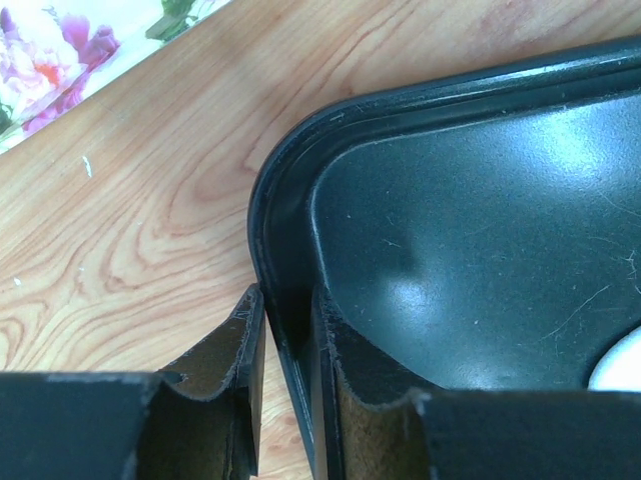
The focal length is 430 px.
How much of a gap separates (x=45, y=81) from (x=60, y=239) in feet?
0.192

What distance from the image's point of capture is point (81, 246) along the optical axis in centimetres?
16.0

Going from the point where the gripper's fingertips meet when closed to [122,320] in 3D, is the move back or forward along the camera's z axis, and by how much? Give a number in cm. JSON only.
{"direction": "forward", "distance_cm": 2.3}

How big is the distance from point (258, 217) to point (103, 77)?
0.062 metres

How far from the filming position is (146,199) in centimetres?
15.0

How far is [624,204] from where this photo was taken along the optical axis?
13.9 centimetres

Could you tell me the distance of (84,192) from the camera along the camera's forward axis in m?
0.151

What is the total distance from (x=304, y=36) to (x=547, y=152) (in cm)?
8.0

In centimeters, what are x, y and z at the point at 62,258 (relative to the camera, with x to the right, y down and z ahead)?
(-10.2, 0.7, 16.3)

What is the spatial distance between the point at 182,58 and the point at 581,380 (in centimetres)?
17.9

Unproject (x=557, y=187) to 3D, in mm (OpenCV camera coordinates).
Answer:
(73, -16, 138)

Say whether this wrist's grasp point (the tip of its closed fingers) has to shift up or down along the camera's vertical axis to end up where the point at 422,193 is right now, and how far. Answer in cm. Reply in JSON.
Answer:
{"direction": "up", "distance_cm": 3.4}

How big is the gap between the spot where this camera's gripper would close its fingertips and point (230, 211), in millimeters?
35

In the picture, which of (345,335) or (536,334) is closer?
(345,335)

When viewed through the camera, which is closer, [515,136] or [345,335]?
[345,335]

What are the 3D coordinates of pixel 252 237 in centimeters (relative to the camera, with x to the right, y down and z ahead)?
(-2.3, -0.1, 14.7)

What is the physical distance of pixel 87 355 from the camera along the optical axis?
181mm

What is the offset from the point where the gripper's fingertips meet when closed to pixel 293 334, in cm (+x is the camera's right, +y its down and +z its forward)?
(0.1, 1.6, 0.8)

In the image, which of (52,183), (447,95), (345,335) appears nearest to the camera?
(345,335)

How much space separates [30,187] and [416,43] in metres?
0.142

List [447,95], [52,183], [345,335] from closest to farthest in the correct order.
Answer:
1. [345,335]
2. [447,95]
3. [52,183]

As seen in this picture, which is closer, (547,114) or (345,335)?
(345,335)

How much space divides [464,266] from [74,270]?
147 millimetres

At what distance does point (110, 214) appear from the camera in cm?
15.4

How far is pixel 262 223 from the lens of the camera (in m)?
0.144

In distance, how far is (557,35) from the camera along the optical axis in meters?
0.121

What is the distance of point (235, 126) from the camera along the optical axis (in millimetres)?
138
